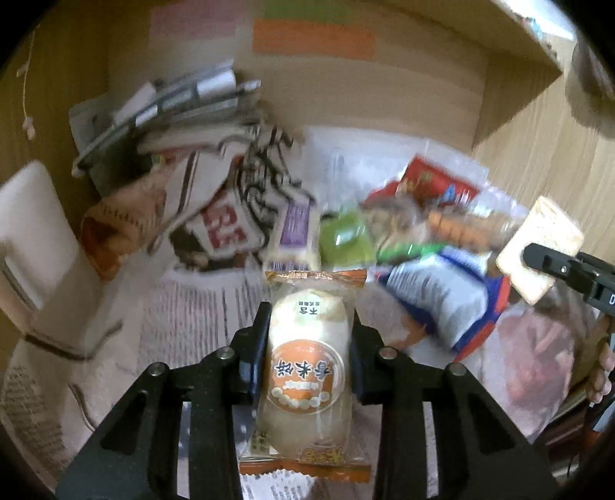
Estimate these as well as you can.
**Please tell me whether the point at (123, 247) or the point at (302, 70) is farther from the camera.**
point at (302, 70)

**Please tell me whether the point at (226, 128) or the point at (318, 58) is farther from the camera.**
point at (318, 58)

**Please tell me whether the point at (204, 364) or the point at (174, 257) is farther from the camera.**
point at (174, 257)

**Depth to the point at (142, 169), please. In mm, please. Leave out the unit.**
261

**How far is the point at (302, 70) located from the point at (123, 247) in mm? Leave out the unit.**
369

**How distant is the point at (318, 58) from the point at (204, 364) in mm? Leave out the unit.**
422

